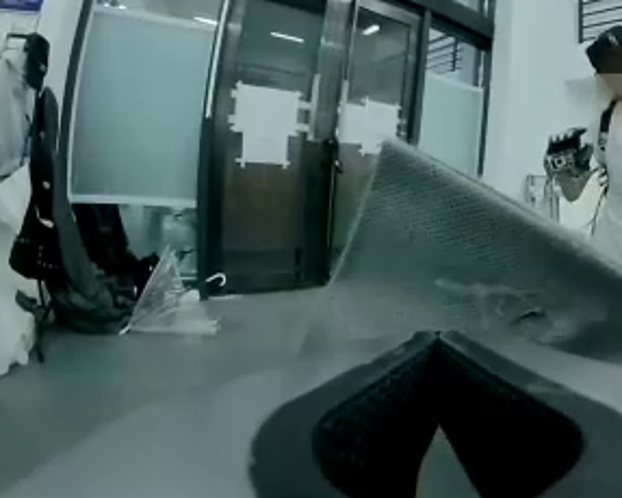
<question>Compare the spot at (x=159, y=48) with the spot at (x=306, y=204): which one is closer to the camera?</question>
<answer>the spot at (x=159, y=48)</answer>
<question>Compare the spot at (x=163, y=172) with the spot at (x=551, y=130): which one is closer to the camera?</question>
<answer>the spot at (x=163, y=172)</answer>
<question>Where along the depth axis is the spot at (x=493, y=150), counting from the camera?</question>
<answer>2.63 meters</answer>
<question>How far off is the spot at (x=360, y=92) from whoever took this picture?</question>
<answer>2.31 meters</answer>
<question>How much distance separates the camera from the spot at (x=430, y=42)?</question>
<answer>2.39 meters</answer>
